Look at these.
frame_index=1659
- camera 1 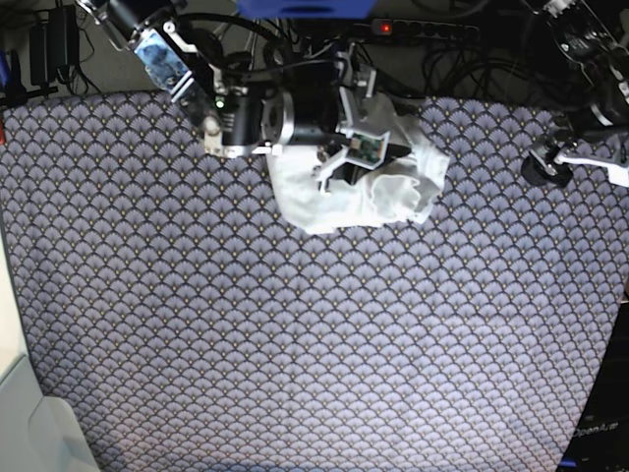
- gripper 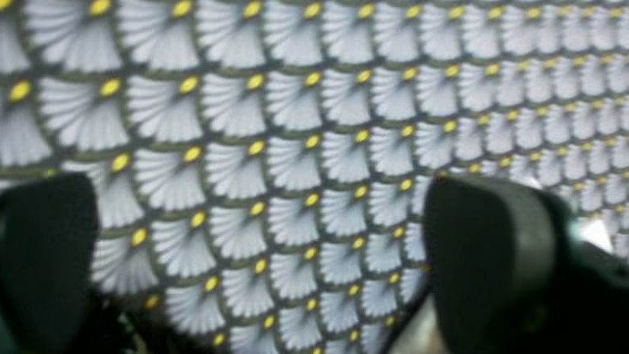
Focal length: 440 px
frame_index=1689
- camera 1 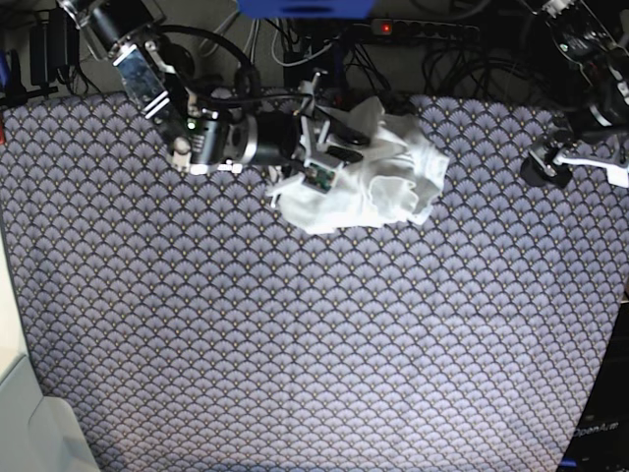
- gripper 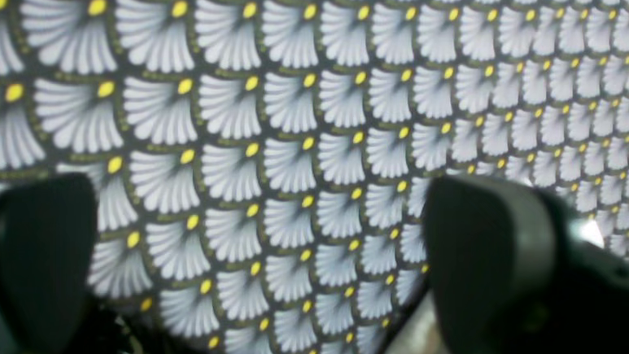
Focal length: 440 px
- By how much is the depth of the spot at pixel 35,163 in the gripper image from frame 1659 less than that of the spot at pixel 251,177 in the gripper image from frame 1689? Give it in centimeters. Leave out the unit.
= 4.9
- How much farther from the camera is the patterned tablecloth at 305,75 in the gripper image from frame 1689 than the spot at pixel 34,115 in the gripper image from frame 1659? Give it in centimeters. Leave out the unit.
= 5.9
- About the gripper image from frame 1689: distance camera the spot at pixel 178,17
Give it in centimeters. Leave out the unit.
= 16.5
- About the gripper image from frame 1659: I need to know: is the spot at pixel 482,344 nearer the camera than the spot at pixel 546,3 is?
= Yes
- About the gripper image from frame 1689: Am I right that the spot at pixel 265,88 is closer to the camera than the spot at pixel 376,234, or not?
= Yes
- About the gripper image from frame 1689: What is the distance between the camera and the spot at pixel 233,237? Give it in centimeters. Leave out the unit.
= 19.2
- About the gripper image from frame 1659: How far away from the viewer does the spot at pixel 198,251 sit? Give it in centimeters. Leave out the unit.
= 18.4
